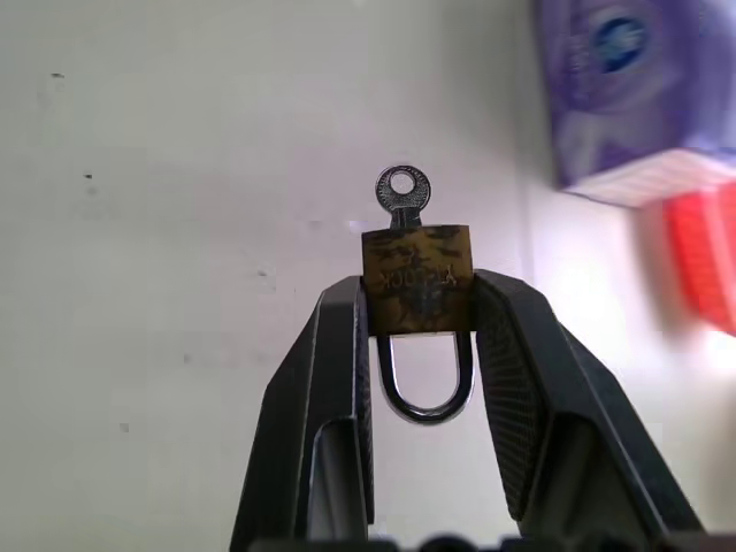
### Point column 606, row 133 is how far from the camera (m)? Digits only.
0.232

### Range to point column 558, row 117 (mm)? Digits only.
255

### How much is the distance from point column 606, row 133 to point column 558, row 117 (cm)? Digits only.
3.1

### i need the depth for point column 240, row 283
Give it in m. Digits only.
0.136

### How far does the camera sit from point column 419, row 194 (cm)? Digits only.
10.3

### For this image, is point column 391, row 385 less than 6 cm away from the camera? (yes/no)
no

